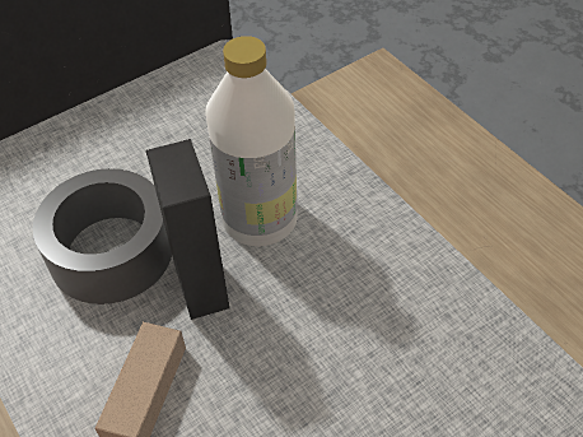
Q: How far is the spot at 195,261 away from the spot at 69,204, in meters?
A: 0.153
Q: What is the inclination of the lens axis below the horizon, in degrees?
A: 51
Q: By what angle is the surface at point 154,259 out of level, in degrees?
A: 90
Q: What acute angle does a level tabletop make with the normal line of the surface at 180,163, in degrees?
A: 90
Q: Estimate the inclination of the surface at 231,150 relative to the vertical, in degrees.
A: 0
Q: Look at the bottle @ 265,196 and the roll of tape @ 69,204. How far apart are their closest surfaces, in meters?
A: 0.046
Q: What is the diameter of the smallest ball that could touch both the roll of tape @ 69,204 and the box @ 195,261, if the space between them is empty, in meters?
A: 0.006
